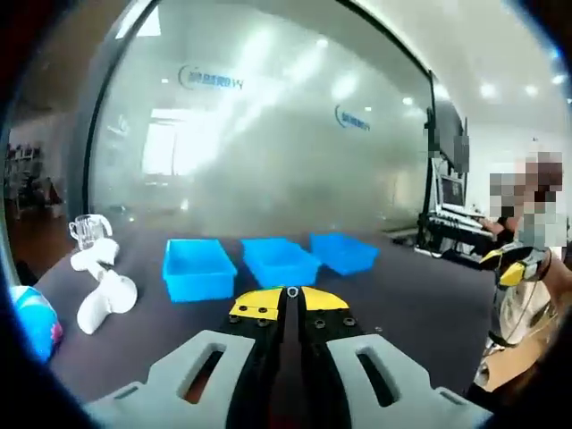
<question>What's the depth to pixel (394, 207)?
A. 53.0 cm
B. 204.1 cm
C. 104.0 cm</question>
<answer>C. 104.0 cm</answer>
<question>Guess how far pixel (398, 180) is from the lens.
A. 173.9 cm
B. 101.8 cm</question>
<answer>B. 101.8 cm</answer>
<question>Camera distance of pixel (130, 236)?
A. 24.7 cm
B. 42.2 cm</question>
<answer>B. 42.2 cm</answer>
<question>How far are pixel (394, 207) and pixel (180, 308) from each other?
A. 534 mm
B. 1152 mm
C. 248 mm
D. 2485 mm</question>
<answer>B. 1152 mm</answer>
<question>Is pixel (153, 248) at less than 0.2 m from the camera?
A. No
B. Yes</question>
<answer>A. No</answer>
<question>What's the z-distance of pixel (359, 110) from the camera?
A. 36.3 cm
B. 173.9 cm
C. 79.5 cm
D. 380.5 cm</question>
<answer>C. 79.5 cm</answer>
